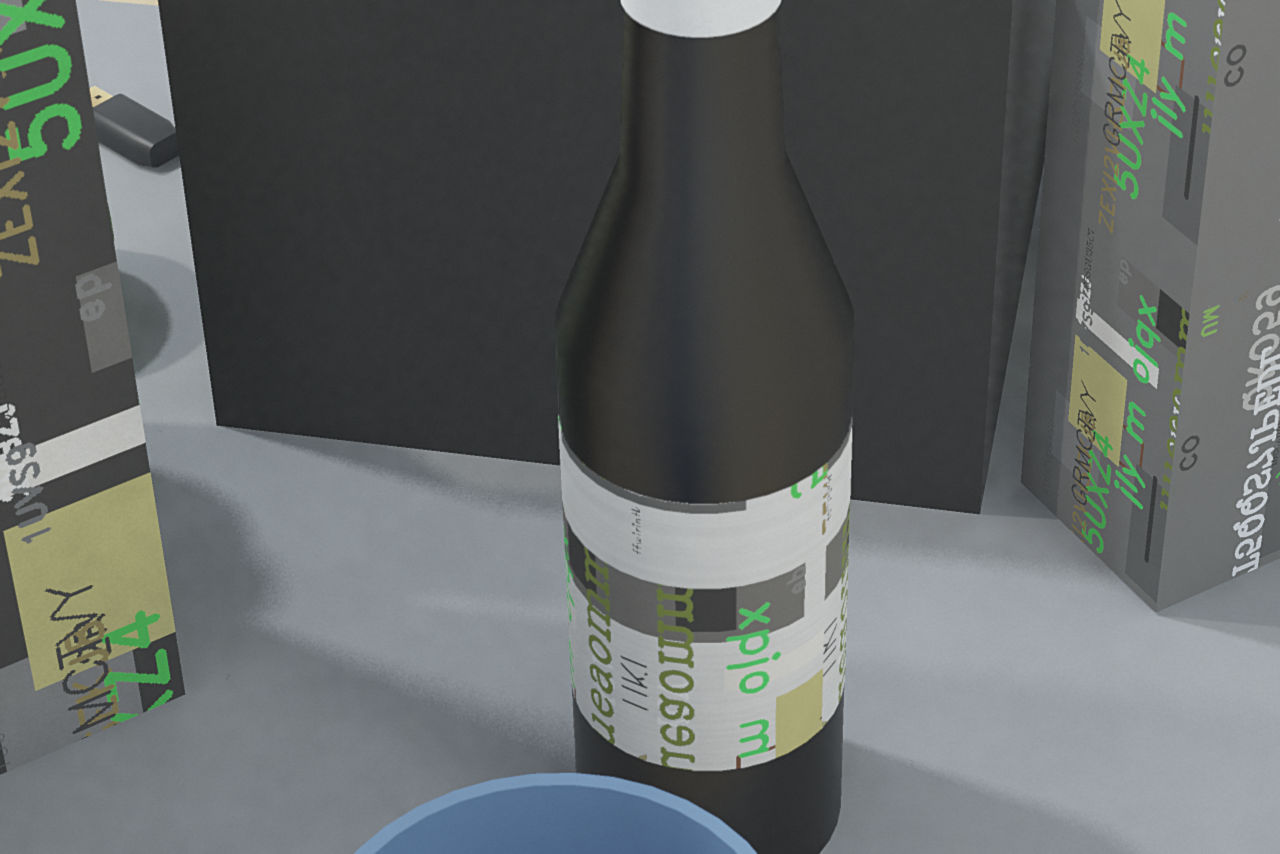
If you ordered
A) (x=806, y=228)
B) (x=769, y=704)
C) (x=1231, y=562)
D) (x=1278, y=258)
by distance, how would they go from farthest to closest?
1. (x=1231, y=562)
2. (x=1278, y=258)
3. (x=769, y=704)
4. (x=806, y=228)

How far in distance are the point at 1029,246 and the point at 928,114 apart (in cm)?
16.6

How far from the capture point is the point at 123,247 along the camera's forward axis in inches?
34.93

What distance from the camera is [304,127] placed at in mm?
758

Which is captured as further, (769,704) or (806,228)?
(769,704)

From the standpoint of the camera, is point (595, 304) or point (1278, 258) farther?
point (1278, 258)

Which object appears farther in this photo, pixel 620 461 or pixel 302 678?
pixel 302 678

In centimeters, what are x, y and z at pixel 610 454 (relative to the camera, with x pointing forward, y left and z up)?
(62.4, 0.6, -0.5)

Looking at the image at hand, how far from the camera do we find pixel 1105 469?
2.495 feet

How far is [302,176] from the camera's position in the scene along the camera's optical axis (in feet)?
2.52

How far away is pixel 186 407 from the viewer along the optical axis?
83.2 cm

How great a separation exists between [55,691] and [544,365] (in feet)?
0.49

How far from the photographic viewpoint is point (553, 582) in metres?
0.78

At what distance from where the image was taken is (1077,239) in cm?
73.6

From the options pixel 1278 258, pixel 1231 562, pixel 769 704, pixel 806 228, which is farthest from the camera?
pixel 1231 562

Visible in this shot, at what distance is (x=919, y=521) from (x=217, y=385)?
184 millimetres

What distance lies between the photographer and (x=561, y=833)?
0.58 metres

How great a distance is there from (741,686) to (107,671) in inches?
6.37

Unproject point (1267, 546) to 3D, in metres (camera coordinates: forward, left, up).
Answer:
(0.771, -0.153, -0.029)

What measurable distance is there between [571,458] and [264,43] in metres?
0.16

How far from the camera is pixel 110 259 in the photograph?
0.67 m

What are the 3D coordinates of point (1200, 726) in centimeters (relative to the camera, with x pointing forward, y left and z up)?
(73.4, -13.0, -7.0)

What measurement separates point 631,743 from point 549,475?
147 millimetres
